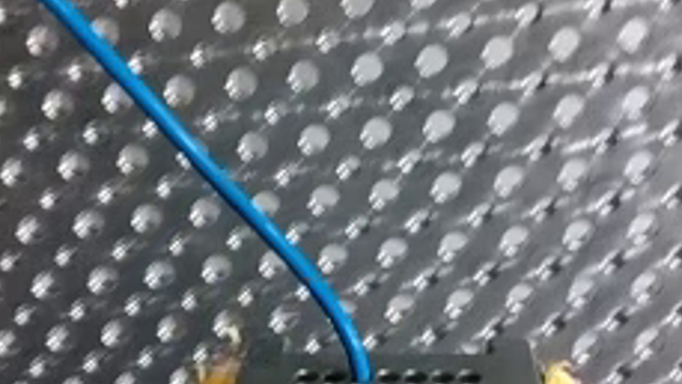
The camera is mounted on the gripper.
- What's the depth of the point at <67, 192> in this frame? I need it in cm. Roughly is fine. Answer in a sentence.
- The distance from the camera to the point at <67, 192> is 30 cm.
- Determine the distance from the point at <144, 31> to the point at <168, 105>. I need it in cm. Roughly is fine. Reply in plain English.
- Straight-line distance, the point at <144, 31> to the point at <168, 105>: 2 cm.
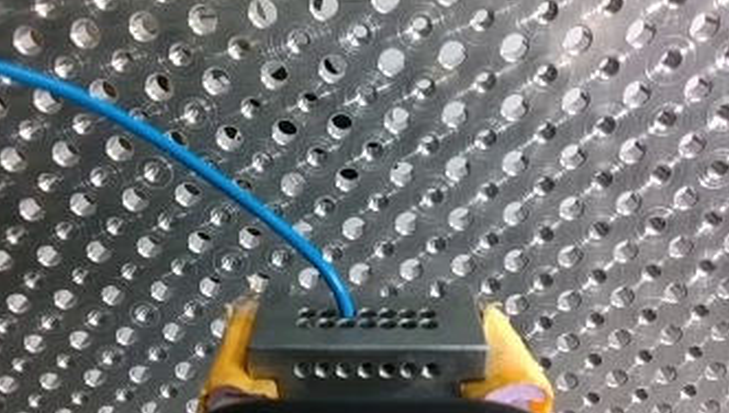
- What's the depth of the point at <321, 104> in this frame? I need it in cm. Roughly is fine. Answer in a sentence.
- The distance from the camera to the point at <321, 104> is 23 cm.
- Determine the distance from the point at <321, 104> to the point at <49, 187>. I need it in cm. Roughly is fine. Reply in plain English.
- Straight-line distance, the point at <321, 104> to the point at <49, 187>: 11 cm.
